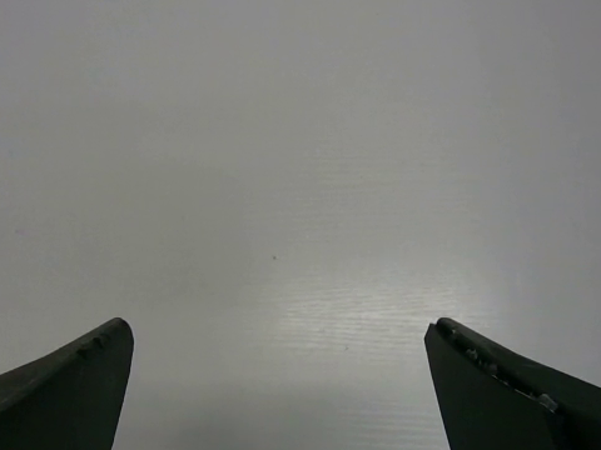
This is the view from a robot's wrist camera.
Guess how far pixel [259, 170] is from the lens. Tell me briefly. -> 0.387m or so.
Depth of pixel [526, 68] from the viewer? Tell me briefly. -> The camera is 0.420m from pixel [526, 68].
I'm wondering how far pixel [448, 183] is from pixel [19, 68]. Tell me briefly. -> My estimate is 0.363m.
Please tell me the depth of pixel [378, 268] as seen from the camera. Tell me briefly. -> 0.370m, roughly.
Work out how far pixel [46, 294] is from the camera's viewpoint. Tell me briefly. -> The camera is 0.357m from pixel [46, 294].
